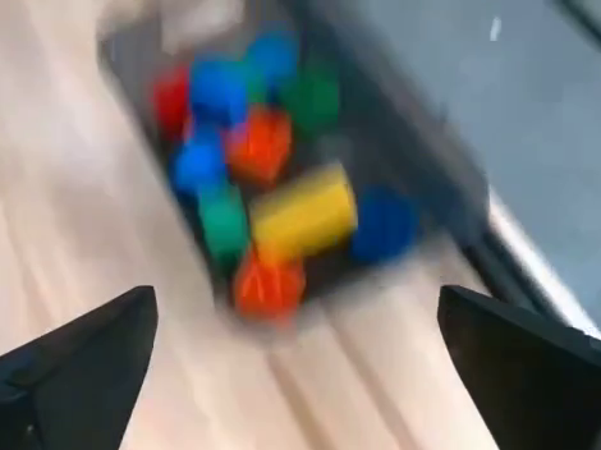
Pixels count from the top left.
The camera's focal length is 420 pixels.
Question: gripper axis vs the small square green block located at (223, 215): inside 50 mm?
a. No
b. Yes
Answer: b. Yes

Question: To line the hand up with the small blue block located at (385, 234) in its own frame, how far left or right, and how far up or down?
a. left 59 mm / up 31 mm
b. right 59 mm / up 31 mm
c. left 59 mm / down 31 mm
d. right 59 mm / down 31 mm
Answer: d. right 59 mm / down 31 mm

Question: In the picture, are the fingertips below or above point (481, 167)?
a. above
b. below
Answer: b. below

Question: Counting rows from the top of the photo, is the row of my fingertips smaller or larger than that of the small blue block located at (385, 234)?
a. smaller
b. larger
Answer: b. larger

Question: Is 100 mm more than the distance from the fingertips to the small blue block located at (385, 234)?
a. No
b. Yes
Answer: a. No

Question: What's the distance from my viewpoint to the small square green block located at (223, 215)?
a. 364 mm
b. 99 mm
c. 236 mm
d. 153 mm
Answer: c. 236 mm

